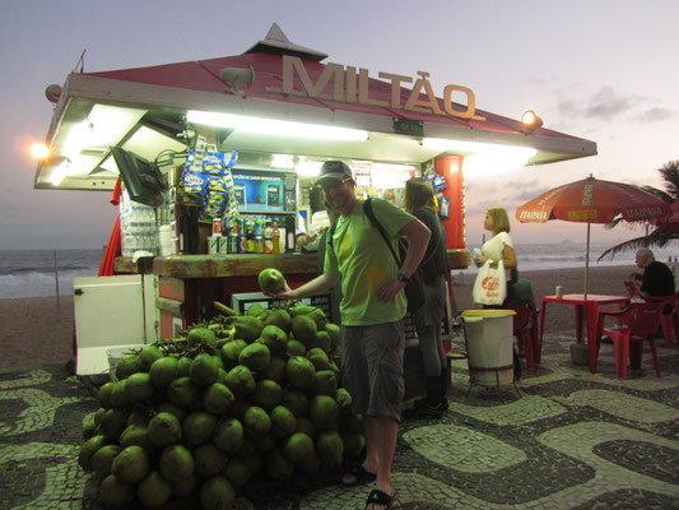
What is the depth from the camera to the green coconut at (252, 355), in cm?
303.3
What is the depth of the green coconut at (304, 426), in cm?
311.3
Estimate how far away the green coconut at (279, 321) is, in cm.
339.6
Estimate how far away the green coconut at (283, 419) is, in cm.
298.4
